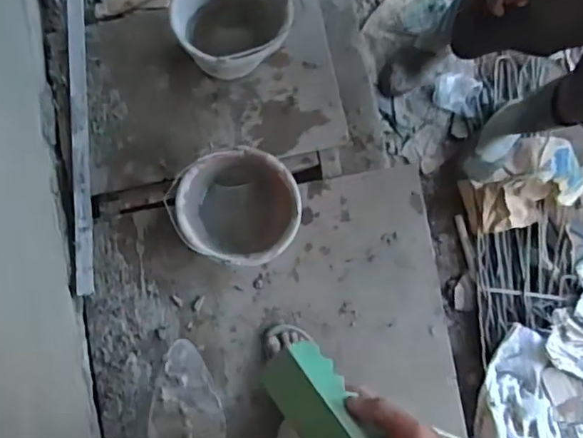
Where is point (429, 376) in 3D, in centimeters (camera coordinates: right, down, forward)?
(28.6, 34.0, 124.6)

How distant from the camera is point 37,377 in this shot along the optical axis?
2.492ft

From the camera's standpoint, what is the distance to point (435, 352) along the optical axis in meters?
1.25

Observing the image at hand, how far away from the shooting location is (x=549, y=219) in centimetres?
161.7

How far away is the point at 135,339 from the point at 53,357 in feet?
1.21

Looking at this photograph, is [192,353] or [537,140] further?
[537,140]

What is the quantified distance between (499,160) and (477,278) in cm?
30.9

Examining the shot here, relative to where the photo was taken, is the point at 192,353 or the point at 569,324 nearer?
the point at 192,353

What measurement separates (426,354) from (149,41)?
3.099 ft

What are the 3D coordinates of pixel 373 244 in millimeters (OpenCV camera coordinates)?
(172, 58, 1271)

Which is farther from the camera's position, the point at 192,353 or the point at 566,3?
the point at 566,3

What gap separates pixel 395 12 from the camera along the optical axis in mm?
1618

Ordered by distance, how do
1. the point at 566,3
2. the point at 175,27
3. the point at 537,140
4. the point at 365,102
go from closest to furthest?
1. the point at 566,3
2. the point at 175,27
3. the point at 365,102
4. the point at 537,140

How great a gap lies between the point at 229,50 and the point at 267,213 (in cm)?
38.9

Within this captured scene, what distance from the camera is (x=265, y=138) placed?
50.19 inches

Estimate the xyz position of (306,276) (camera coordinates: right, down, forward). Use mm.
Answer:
(25, 130, 1259)

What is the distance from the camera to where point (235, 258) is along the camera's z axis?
43.13 inches

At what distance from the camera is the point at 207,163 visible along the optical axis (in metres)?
1.11

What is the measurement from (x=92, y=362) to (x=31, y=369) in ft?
1.49

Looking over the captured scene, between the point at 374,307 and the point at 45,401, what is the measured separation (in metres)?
0.73

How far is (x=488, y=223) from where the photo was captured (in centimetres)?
149.1

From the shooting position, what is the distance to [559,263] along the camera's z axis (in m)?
1.58

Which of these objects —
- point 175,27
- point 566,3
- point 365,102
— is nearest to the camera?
point 566,3
